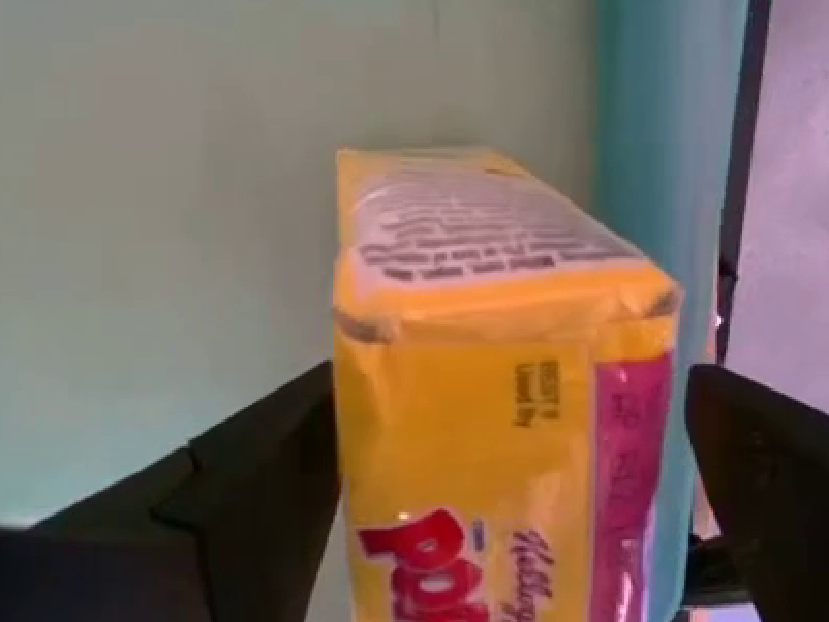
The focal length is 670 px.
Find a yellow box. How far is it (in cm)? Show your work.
Pixel: (497, 397)
Endpoints: (335, 401), (668, 401)
Size in the image = 668 − 335 = 333 px
Physical size ≈ 3.8 cm
Depth = focal length × physical size ÷ size in the image = 670 × 3.8 ÷ 333 = 7.6 cm
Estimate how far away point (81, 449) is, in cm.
19.9
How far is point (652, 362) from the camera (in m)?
0.074
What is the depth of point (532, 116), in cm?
19.0
